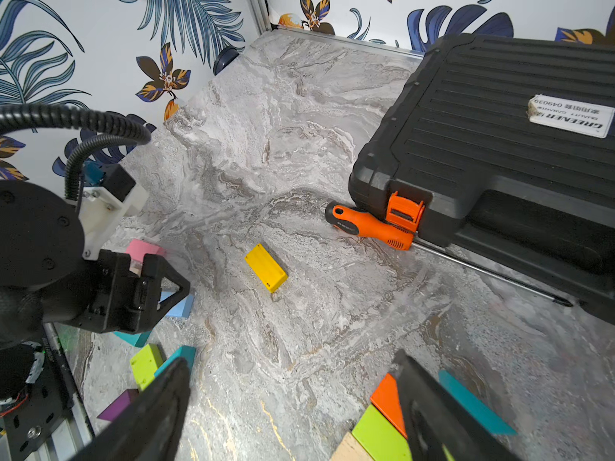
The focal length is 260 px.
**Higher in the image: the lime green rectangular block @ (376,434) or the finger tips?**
the finger tips

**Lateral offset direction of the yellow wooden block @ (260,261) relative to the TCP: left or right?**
left

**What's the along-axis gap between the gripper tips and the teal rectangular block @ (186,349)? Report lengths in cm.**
14.6

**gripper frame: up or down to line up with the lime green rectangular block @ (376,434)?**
down

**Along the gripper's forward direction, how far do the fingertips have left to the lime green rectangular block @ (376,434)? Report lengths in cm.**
6.5

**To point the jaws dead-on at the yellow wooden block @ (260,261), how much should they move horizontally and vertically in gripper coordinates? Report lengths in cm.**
left: 4.6, down: 10.4

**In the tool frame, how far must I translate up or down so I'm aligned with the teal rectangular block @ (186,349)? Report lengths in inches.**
down: 6.6

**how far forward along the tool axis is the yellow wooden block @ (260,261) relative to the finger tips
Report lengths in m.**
0.221

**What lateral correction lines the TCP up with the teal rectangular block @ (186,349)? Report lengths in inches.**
left: 5.0

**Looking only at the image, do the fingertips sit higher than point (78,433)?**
yes

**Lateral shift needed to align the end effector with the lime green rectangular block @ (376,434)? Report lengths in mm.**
right: 72

